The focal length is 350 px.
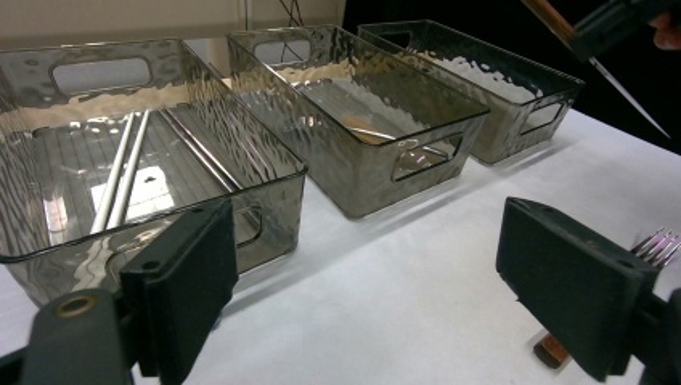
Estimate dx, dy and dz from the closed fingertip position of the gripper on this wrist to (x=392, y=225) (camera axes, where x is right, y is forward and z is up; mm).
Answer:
(35, 185, -20)

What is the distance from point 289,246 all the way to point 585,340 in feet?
0.671

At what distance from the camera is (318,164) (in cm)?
30.8

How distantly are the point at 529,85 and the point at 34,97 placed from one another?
0.562m

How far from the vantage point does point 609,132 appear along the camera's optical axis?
0.505 meters

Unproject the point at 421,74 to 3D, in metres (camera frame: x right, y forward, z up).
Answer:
(0.087, 0.372, 0.127)

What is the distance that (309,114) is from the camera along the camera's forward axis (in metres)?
0.294

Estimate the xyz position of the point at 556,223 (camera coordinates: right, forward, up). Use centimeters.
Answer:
(5.0, 8.0, -0.7)

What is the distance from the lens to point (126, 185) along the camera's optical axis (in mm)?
288

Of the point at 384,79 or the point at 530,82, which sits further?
the point at 530,82

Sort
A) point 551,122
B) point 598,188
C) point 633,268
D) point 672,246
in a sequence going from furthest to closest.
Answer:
point 551,122, point 598,188, point 672,246, point 633,268

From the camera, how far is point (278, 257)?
25.7 centimetres

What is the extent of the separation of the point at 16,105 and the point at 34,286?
0.863 ft

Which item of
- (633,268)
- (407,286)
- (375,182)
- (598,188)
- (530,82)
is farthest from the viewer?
(530,82)

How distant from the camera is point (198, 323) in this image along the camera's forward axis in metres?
0.075

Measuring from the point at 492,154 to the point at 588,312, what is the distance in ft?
1.111

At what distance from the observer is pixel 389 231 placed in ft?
0.959

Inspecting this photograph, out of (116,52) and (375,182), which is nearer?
(375,182)

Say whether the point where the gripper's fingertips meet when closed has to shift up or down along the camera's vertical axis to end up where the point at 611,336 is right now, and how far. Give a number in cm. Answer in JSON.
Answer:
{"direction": "down", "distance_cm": 2.0}

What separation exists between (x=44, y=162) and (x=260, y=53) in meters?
0.253

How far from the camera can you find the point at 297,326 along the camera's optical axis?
21.8cm

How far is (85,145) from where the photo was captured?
1.071 ft

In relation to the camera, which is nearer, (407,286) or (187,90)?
(407,286)

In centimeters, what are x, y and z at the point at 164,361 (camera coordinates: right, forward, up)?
(-3.4, 6.6, -3.2)

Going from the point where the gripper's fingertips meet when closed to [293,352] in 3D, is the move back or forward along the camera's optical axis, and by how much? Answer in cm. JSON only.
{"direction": "forward", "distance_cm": 9.2}

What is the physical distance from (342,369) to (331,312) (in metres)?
0.038

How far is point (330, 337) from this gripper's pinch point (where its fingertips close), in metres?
0.132
